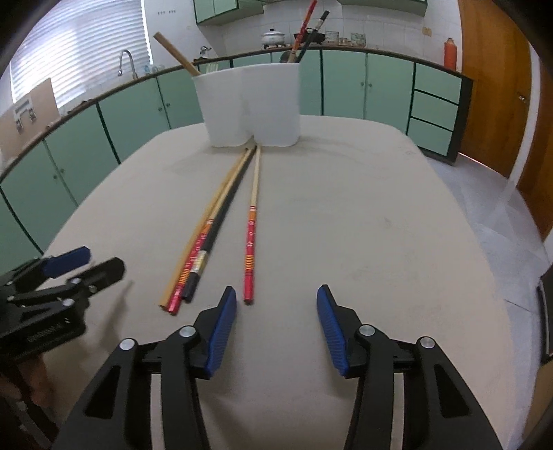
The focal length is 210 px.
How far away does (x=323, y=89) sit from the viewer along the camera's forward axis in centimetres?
140.6

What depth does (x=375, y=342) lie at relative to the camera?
67 mm

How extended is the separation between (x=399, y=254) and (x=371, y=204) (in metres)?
0.059

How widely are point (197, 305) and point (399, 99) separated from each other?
5.697ft

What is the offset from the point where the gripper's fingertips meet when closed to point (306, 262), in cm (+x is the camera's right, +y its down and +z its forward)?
(1.9, -1.8, 1.4)

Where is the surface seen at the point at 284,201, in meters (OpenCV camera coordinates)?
(0.007, -0.030, 0.190)

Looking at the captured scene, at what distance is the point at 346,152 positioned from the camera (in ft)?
0.839

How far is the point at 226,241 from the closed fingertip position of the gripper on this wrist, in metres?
0.061

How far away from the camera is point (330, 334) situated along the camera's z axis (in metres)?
0.087

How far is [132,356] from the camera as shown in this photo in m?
0.055

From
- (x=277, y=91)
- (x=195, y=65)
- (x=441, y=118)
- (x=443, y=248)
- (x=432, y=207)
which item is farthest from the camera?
(x=195, y=65)

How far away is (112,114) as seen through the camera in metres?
0.912

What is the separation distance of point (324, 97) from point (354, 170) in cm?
165.8

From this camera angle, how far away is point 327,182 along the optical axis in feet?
0.678

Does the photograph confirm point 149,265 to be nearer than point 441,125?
Yes

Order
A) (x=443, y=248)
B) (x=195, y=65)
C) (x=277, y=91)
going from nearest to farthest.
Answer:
(x=443, y=248) < (x=277, y=91) < (x=195, y=65)

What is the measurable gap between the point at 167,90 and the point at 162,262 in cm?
167.2

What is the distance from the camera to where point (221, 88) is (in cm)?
22.5

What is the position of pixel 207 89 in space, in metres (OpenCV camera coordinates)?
(-0.092, -0.196, 0.225)

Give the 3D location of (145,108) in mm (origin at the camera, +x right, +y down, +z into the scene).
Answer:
(-933, -901, 1099)

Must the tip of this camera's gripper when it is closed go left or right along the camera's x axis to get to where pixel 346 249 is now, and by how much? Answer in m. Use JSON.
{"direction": "right", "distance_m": 0.049}

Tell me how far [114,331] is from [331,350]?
0.482ft

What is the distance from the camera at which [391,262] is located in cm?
13.4

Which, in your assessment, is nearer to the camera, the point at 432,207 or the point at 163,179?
the point at 432,207

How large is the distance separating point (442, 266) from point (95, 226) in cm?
37.2

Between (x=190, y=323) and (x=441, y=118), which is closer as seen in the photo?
(x=190, y=323)

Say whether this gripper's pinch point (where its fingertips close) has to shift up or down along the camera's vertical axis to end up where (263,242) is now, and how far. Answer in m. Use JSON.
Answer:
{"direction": "up", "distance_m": 0.031}
